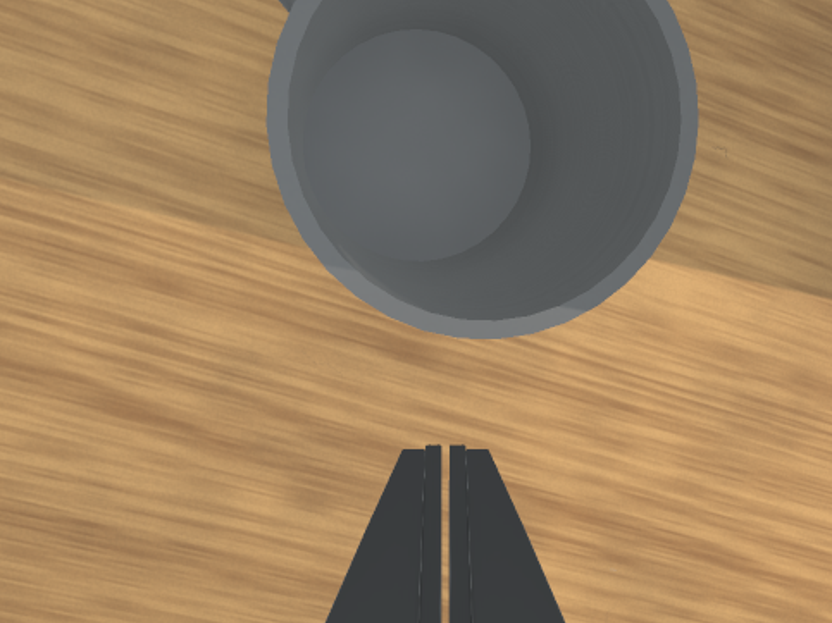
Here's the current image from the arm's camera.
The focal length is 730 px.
how far is the mug away from the gripper tips
Spell it out. thirteen centimetres
Report the distance pixel x=211, y=160 lies ahead of the fingertips along the gripper's heading. Spell it out. twelve centimetres
What lateral correction lines the TCP up with pixel x=719, y=384? Spell it out. eight centimetres right
For the next grasp on pixel x=211, y=160, shift left or shift right? left
